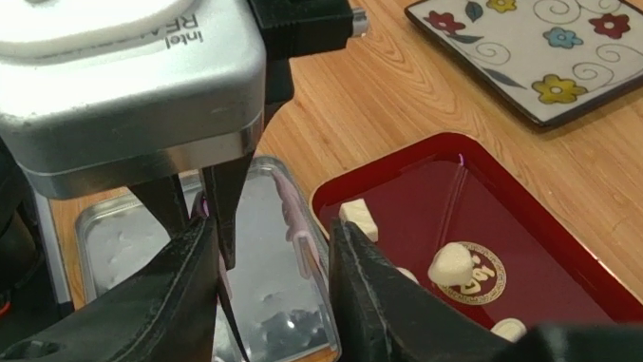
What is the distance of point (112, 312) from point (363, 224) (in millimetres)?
403

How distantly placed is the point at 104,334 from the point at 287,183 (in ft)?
1.484

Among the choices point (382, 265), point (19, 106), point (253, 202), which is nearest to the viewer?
point (19, 106)

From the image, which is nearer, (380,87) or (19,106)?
(19,106)

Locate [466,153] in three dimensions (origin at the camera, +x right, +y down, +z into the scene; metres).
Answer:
(0.127, -0.025, 0.552)

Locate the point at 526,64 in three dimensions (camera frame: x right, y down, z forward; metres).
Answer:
(0.203, -0.117, 0.627)

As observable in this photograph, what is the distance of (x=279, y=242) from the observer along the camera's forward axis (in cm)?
49.5

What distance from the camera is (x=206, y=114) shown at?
92 millimetres

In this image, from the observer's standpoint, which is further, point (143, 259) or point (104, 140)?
point (143, 259)

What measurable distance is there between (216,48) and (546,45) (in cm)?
62.3

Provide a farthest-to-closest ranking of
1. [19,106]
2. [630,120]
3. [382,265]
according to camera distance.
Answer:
1. [630,120]
2. [382,265]
3. [19,106]

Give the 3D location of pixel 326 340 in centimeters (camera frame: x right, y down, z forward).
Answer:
(0.3, 11.4, 44.1)

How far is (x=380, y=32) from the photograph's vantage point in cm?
67.4

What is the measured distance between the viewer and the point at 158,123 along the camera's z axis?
0.090m

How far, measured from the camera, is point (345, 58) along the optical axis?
645 millimetres

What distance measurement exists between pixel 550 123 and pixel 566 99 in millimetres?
44

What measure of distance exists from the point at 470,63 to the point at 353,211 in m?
0.214

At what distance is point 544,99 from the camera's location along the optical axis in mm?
590

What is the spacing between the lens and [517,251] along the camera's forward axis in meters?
0.494

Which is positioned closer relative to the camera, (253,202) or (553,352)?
(553,352)

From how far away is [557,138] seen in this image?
57.7cm

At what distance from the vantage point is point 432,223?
51.0 centimetres

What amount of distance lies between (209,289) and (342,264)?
0.087 ft
